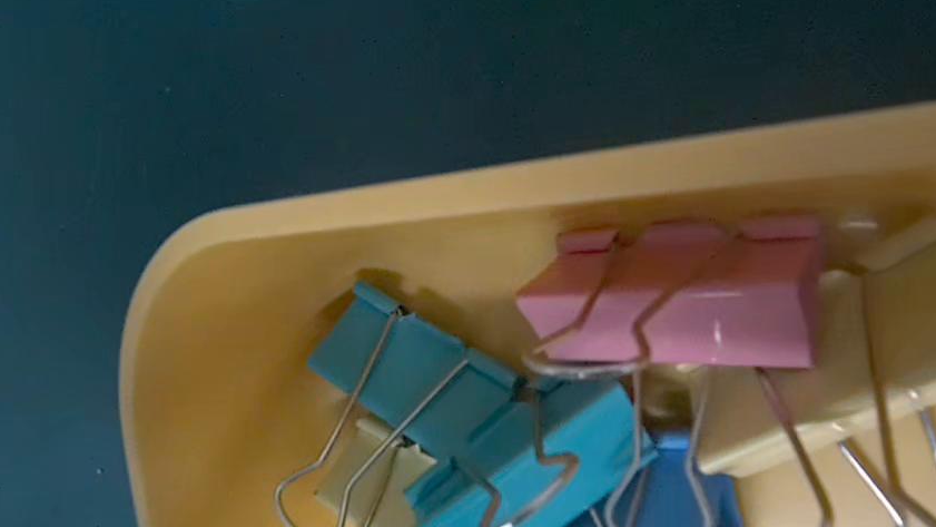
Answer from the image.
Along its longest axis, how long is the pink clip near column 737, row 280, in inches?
2.1
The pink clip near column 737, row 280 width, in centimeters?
2.7
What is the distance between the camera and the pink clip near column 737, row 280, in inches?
5.1
